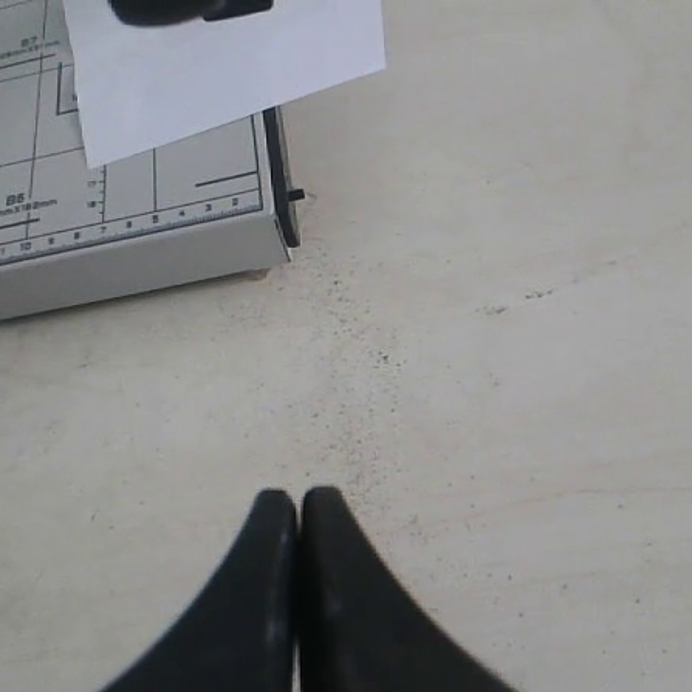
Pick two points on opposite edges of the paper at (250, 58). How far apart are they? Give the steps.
Real span: about 12.9 cm
Opposite edges: (76, 84), (383, 40)
Span in pixels = sqrt((383 - 76)^2 + (84 - 40)^2) = 310 px
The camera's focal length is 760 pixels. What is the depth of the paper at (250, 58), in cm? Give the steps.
Depth = focal length * real span / span in pixels = 760 * 12.9 / 310 = 31.6 cm
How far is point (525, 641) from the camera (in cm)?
22.4
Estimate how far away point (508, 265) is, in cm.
28.5
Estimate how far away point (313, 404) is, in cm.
27.4
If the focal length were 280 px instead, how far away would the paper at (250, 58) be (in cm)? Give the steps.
Depth = focal length * real span / span in pixels = 280 * 12.9 / 310 = 11.7 cm
